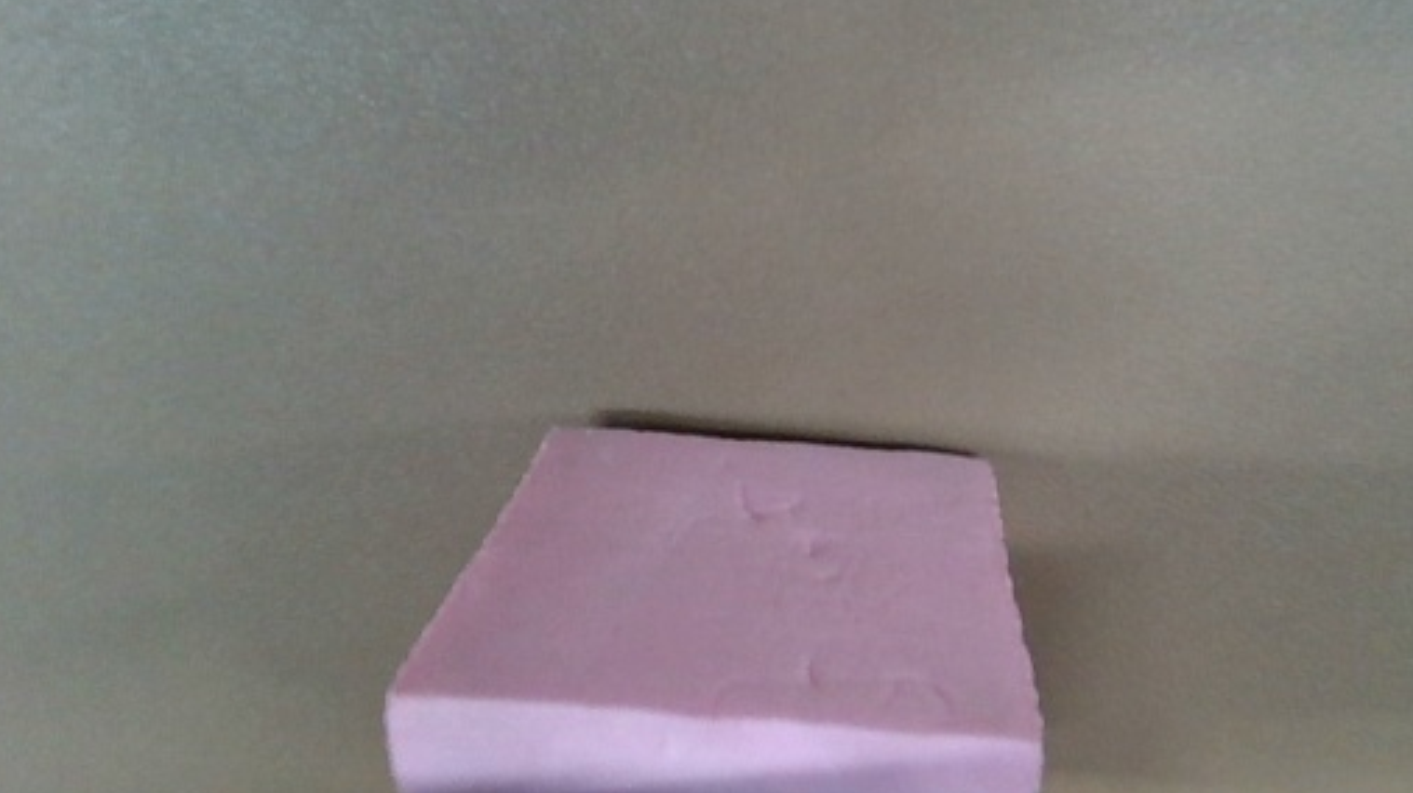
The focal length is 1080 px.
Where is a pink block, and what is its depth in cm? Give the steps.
Location: (713, 716)
Edge pixels: (389, 720), (1040, 720)
Size in pixels = 1040 − 389 = 651 px
True size ≈ 5.9 cm
Depth = focal length × true size ÷ size in pixels = 1080 × 5.9 ÷ 651 = 9.8 cm
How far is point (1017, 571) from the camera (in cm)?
16.4
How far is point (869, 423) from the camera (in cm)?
15.7
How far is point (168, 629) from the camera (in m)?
0.187
